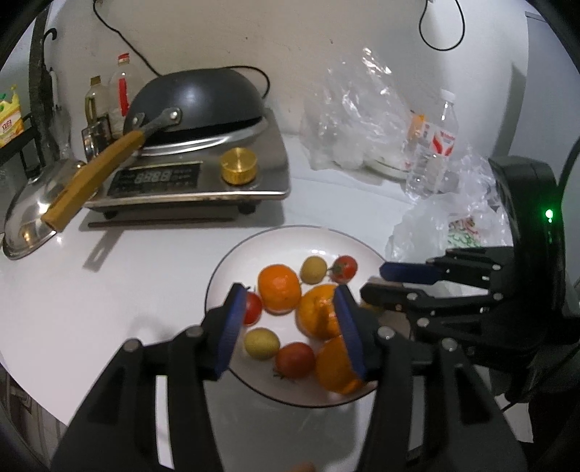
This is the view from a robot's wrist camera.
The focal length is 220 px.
A grasp on the orange @ x=278, y=284 requires a jaw opening of about 0.033 meters.
From where the picture was taken, the orange @ x=278, y=284 is about 0.167 meters away.
The distance from the camera to the white plate @ x=286, y=244 comes out to 0.232 meters.
